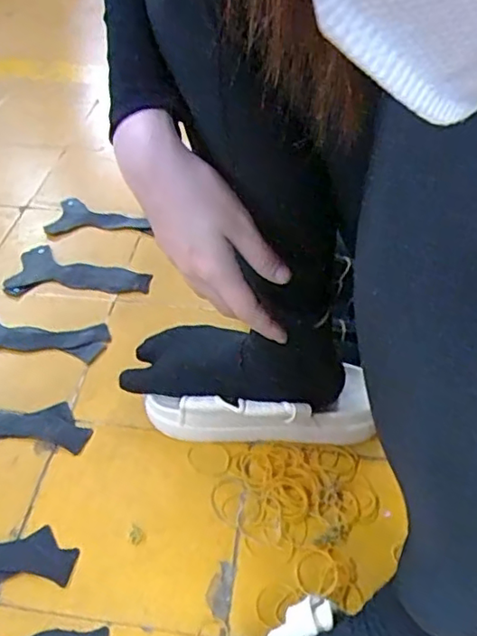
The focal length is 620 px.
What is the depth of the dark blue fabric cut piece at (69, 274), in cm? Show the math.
Endpoints: (3, 281), (151, 277)
Actual size: about 20.8 cm
Size in pixels = sqrt((151 - 3)^2 + (281 - 277)^2) = 148 px
Distance from the camera = focal length * actual size / size in pixels = 620 * 20.8 / 148 = 87.1 cm
